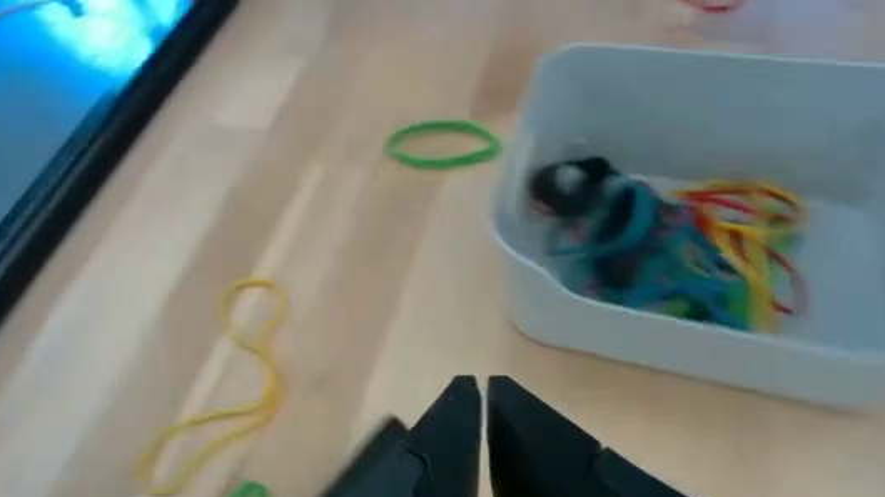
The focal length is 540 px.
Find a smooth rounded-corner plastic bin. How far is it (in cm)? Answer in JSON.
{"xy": [822, 127], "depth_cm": 26.4}
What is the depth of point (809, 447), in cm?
23.7
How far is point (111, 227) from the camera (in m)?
0.361
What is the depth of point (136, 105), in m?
0.407
